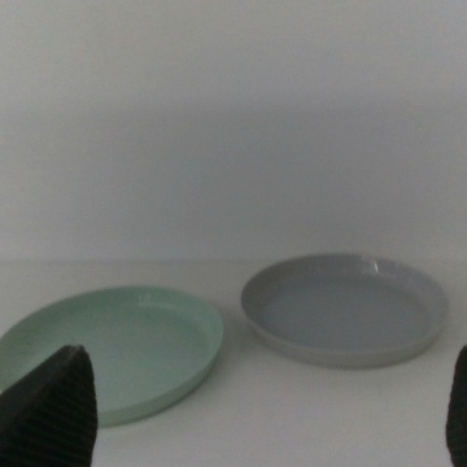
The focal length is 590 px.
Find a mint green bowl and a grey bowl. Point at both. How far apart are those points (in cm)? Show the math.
Mint green bowl: pixel (147, 330), depth ≈ 52.1 cm
Grey bowl: pixel (347, 310), depth ≈ 55.0 cm
Difference in the image plane ≈ 18.3 cm
Depth difference = 55.0 − 52.1 = 2.9 cm
Distance = √(difference in the image plane² + depth difference²) = √(18.3² + 2.9²) = 18.5 cm
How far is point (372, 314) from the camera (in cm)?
54.2
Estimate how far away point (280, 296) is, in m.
0.572
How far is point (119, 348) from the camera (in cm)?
49.5
